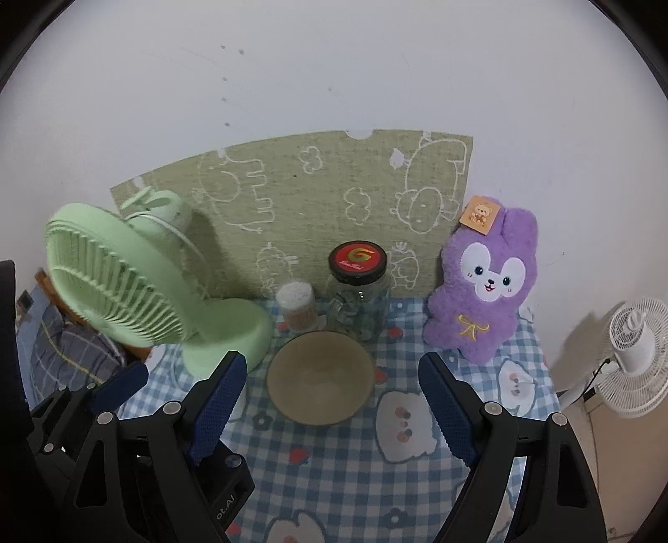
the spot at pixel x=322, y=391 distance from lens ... 12.1 inches
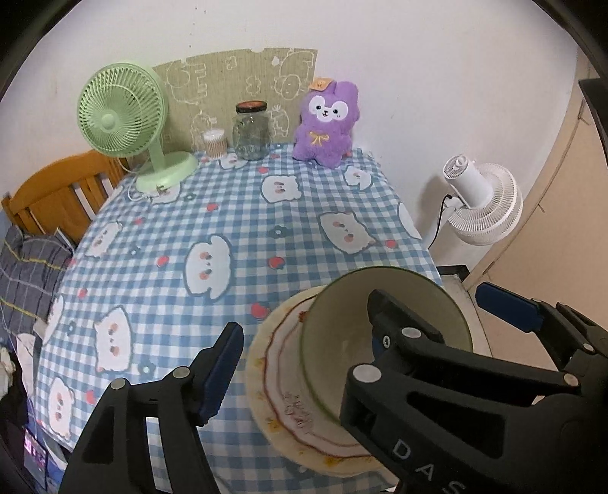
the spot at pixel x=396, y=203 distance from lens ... 17.1 inches
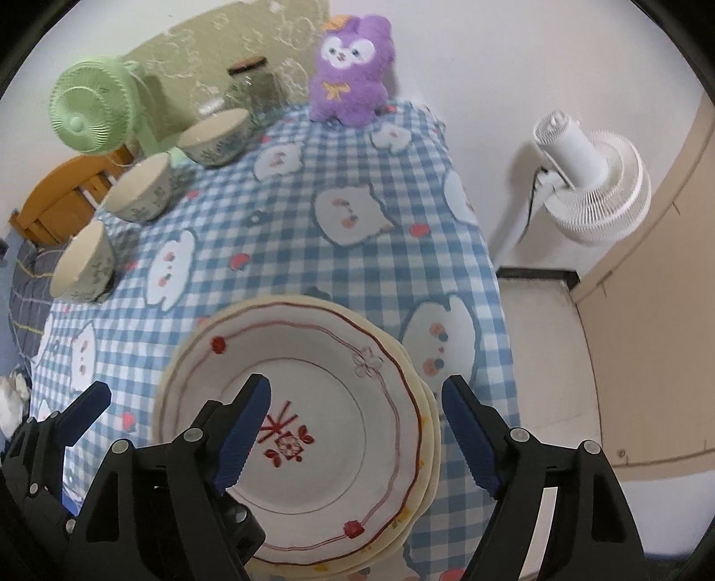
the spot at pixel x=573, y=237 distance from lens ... 16.9 inches
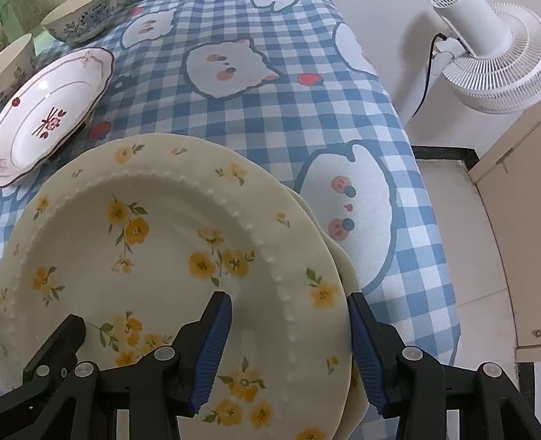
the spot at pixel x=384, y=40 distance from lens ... 21.4 inches
